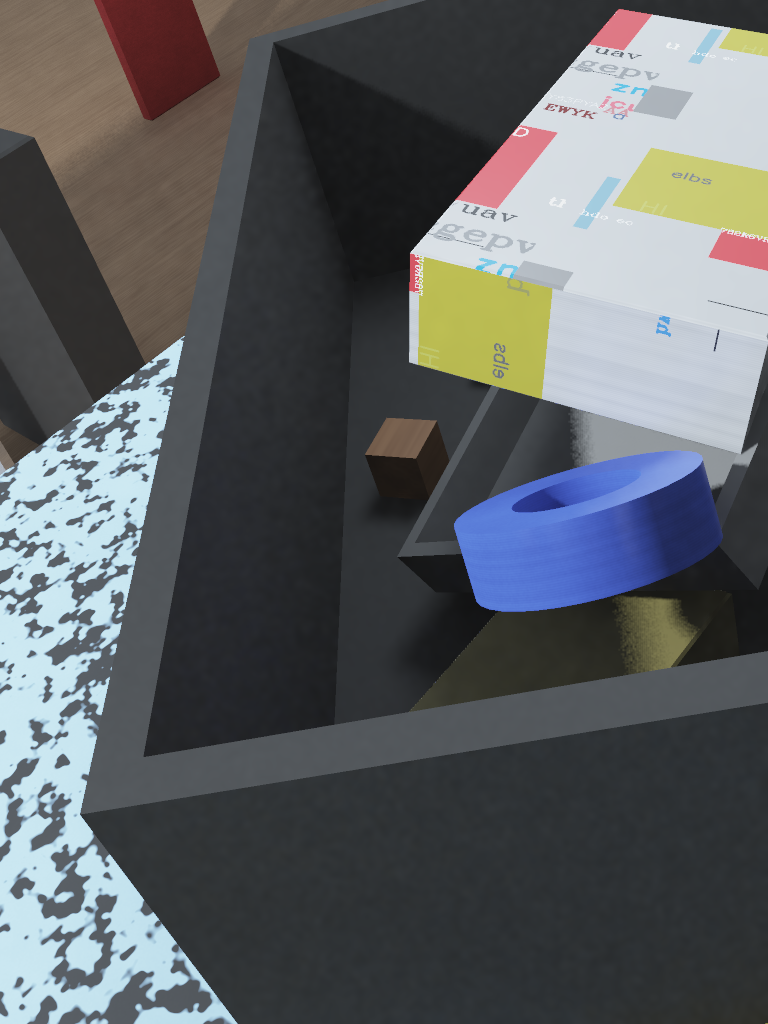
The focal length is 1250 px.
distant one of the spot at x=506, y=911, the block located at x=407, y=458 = block located at x=407, y=458
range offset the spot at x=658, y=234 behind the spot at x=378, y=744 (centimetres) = 9.4
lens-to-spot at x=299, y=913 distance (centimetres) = 26.4
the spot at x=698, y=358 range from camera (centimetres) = 30.4
